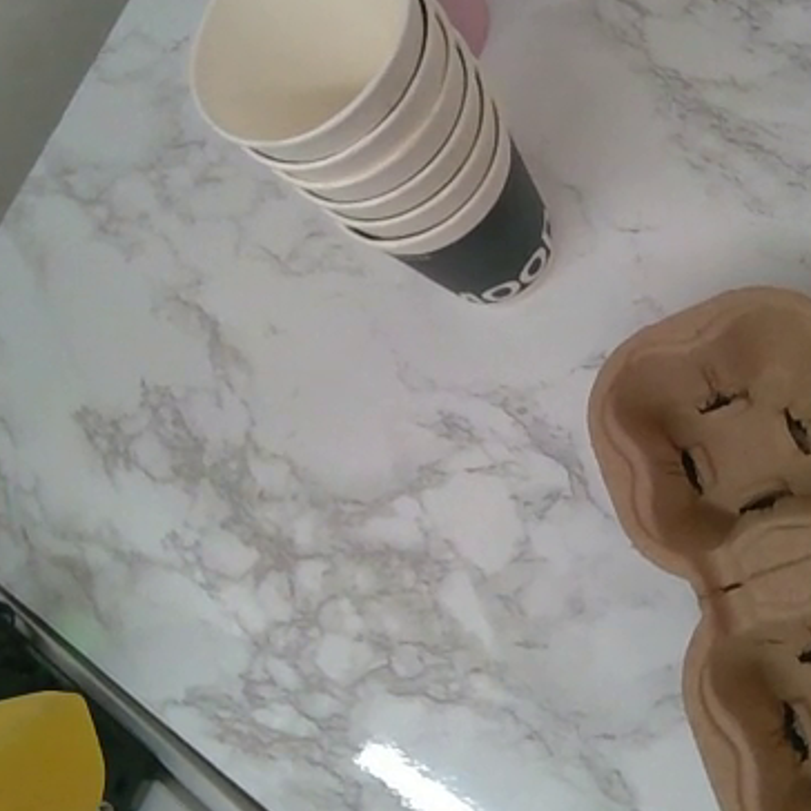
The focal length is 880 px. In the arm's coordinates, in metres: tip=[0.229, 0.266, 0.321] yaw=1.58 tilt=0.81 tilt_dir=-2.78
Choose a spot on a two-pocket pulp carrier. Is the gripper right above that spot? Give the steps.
Two-pocket pulp carrier: at (767, 509)
Going straight down, the gripper lands at: (765, 710)
Error right in the picture ≈ 0.006 m
Error up in the picture ≈ 0.076 m
Picture right, in the arm's axes = (cos(yaw), sin(yaw)) = (cos(1.58), sin(1.58)) = (-0.009, 1.000)
Picture up, in the arm's axes = (-sin(yaw), cos(yaw)) = (-1.000, -0.009)
Move = error right · picture right + error up · picture up = 0.006 · (-0.009, 1.000) + 0.076 · (-1.000, -0.009) = (-0.076, 0.005) m
Target = tip + move = (0.229, 0.266) + (-0.076, 0.005) = (0.153, 0.271) m
Length of the move = √((-0.076)² + 0.005²) = 0.076 m
Lined up (within 0.02 m)? 0.076 ≥ 0.02, so no
